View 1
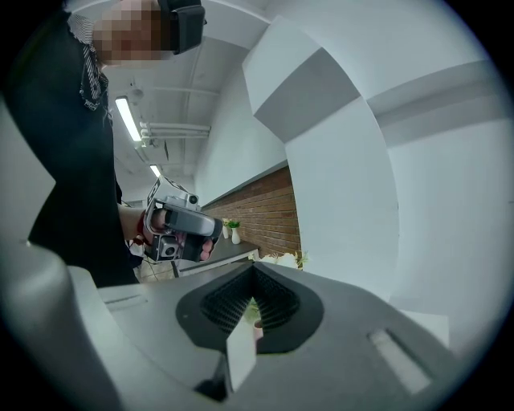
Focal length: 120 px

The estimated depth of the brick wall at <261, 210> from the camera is 3.5 ft.
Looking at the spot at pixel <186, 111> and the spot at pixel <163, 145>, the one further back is the spot at pixel <163, 145>.
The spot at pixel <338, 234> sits 1.1 ft from the camera.
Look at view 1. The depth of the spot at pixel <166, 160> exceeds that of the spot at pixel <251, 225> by 5.3 ft.
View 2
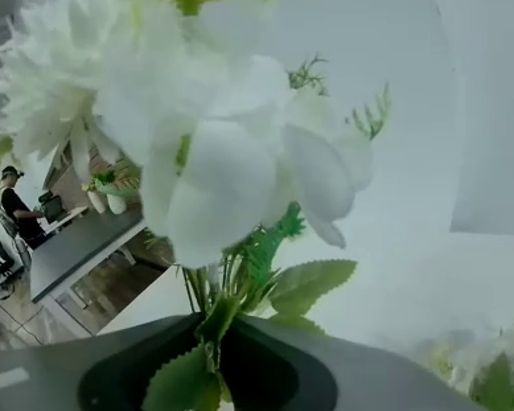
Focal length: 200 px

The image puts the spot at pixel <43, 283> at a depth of 1.8 ft.
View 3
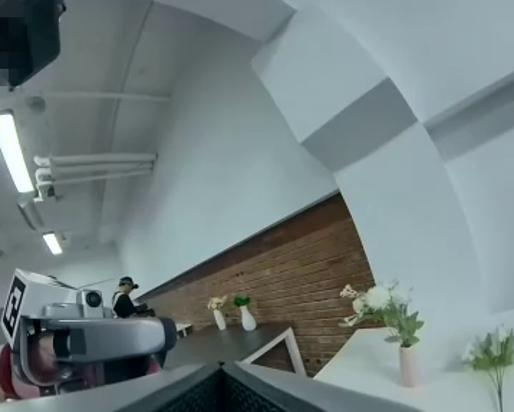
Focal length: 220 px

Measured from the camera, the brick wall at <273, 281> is 4.9 ft away.
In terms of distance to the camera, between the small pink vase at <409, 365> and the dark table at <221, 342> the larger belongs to the dark table.
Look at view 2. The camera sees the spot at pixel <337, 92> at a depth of 1.0 ft.
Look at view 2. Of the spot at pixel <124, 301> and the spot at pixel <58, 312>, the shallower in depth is the spot at pixel <58, 312>.
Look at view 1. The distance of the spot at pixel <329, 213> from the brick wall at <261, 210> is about 2.4 ft.
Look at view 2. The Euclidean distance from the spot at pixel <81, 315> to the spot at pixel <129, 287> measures 2.0 ft.
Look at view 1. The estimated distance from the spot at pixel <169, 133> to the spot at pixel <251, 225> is 8.0 ft.
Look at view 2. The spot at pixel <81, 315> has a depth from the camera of 4.2 ft.
